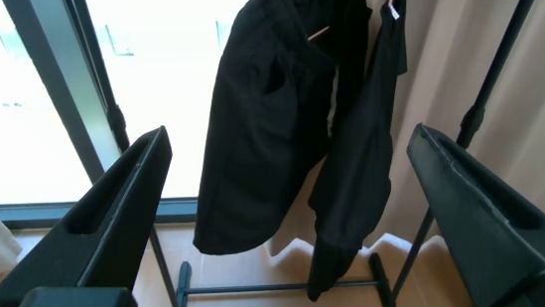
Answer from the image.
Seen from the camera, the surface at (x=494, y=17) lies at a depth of 30.0in.
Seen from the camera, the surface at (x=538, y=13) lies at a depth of 30.3in.
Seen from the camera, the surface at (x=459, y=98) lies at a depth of 35.1in.
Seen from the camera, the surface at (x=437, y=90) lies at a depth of 34.9in.
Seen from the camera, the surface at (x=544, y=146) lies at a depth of 37.9in.
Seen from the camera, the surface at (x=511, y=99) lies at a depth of 35.2in.
